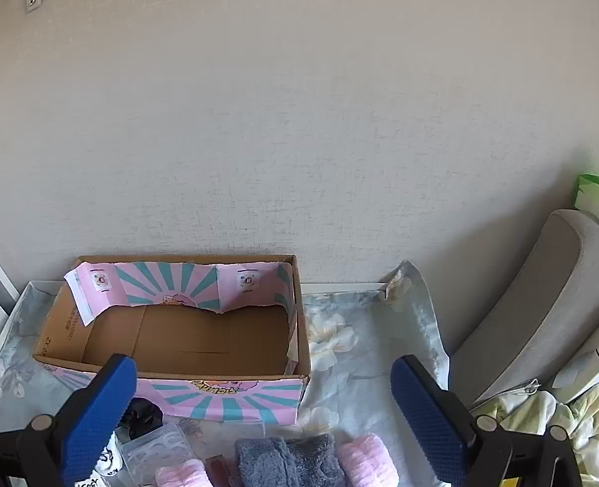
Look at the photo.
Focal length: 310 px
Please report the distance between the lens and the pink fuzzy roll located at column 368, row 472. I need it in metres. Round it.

Roughly 0.23 metres from the viewpoint.

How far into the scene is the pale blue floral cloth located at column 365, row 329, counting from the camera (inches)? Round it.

16 inches or so.

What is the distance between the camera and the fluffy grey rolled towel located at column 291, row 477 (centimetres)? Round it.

Depth: 21 centimetres.

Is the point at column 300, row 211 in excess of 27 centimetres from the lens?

Yep.

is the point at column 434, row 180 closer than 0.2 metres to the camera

Nope.

